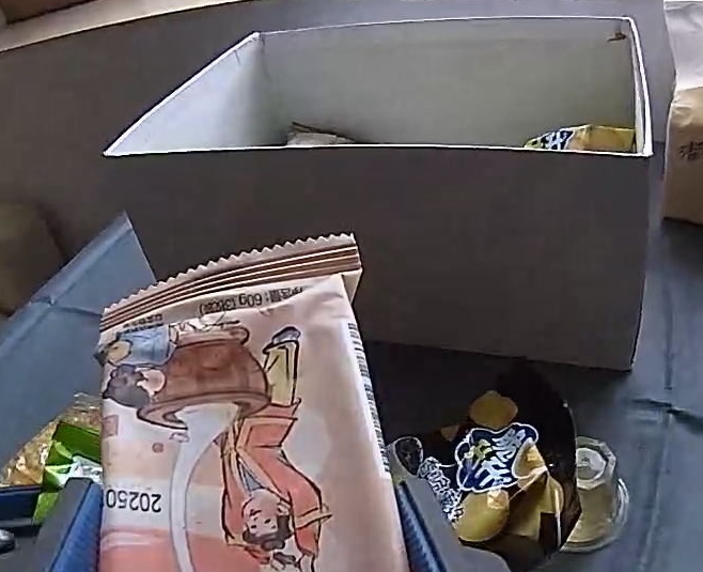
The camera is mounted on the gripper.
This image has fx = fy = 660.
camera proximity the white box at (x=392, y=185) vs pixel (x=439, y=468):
Pixel (x=439, y=468)
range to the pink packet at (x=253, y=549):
0.11 m
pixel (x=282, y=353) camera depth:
0.14 m
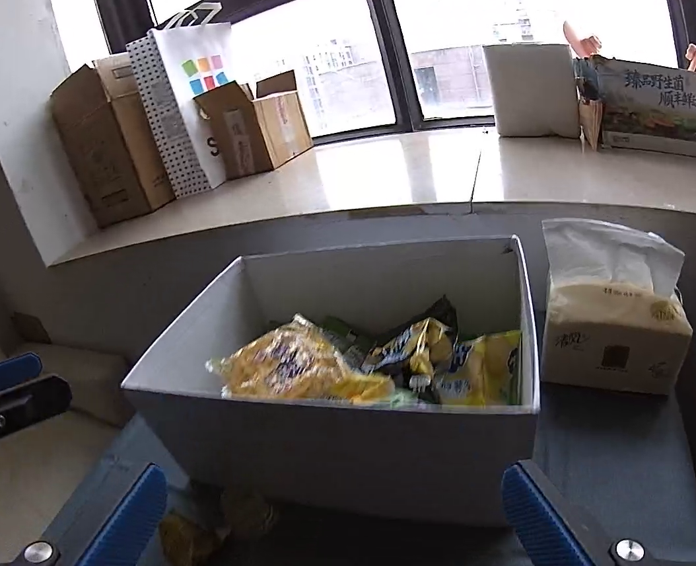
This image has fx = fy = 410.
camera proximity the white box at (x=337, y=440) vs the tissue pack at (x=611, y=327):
The white box
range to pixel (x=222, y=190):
0.78 m
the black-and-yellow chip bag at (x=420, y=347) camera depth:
0.27 m
